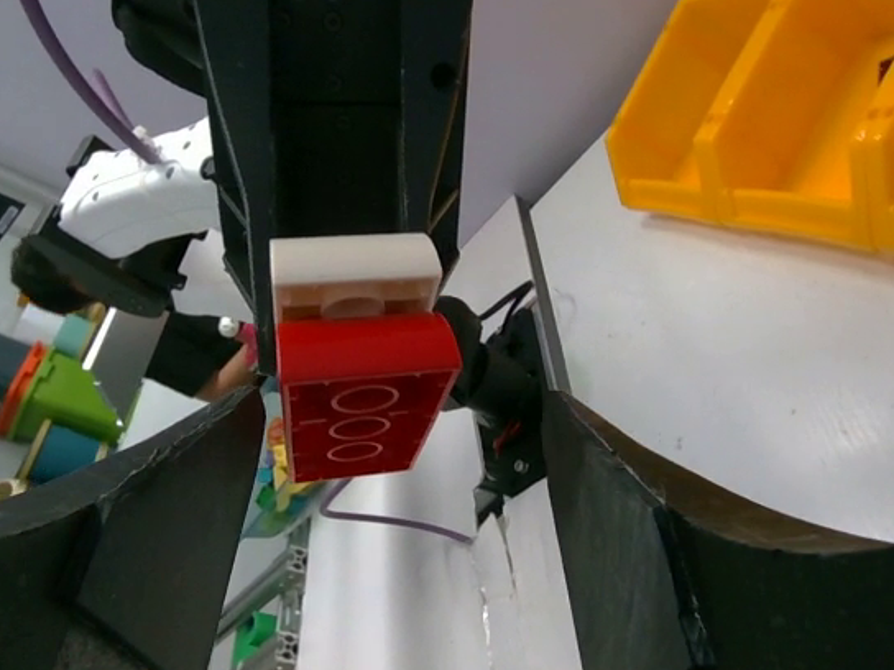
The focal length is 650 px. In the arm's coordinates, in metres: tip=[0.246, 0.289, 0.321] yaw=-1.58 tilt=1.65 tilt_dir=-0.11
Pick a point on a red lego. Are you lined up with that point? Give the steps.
Red lego: at (365, 381)
Where the gripper would land if lowered vertically: right of the picture
Offset right in the picture ≈ 0.020 m (measured parallel to the ground, though from here the point appears left of the landing spot)
Offset up in the picture ≈ -0.020 m
Picture right, in the arm's axes = (cos(yaw), sin(yaw)) = (cos(-1.58), sin(-1.58)) = (-0.009, -1.000)
Picture up, in the arm's axes = (-sin(yaw), cos(yaw)) = (1.000, -0.009)
Move = offset right · picture right + offset up · picture up = 0.020 · (-0.009, -1.000) + (-0.020) · (1.000, -0.009) = (-0.020, -0.020) m
New position = tip + move = (0.246, 0.289) + (-0.020, -0.020) = (0.226, 0.269) m
Length of the move = √((-0.020)² + (-0.020)²) = 0.028 m
Lined up (within 0.02 m)? 0.028 ≥ 0.02, so no
